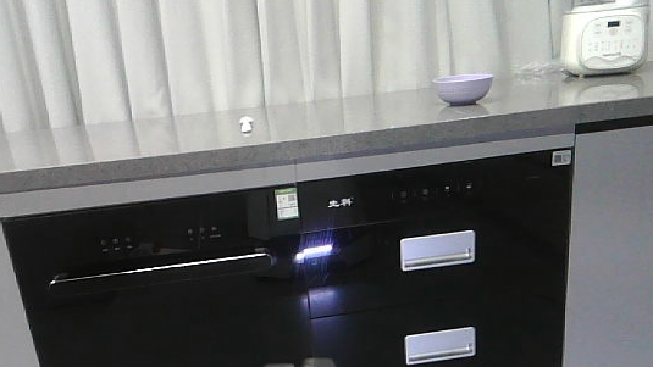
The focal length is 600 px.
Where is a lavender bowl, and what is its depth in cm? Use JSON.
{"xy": [461, 88], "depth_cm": 133.8}
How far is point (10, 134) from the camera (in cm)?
170.6
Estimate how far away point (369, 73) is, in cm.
178.0
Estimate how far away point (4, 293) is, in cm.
122.8
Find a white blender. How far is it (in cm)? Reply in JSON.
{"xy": [604, 31], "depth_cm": 155.4}
